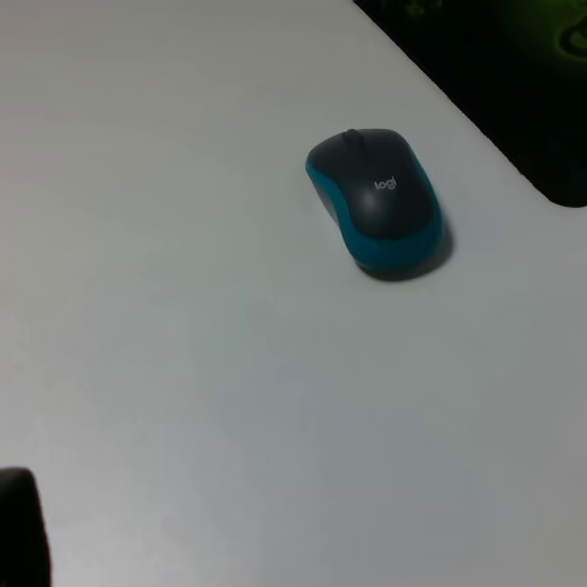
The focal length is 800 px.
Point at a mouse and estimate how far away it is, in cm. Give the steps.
Position in the image: (370, 180)
Edges: (336, 222), (425, 174)
Apparent size = sqrt((425 - 336)^2 + (222 - 174)^2) = 101 px
Real size ≈ 5.3 cm
Distance from the camera = focal length * real size / apparent size = 800 * 5.3 / 101 = 42.0 cm
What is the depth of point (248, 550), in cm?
35.2
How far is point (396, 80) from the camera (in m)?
0.51
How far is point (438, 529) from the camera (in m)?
0.35
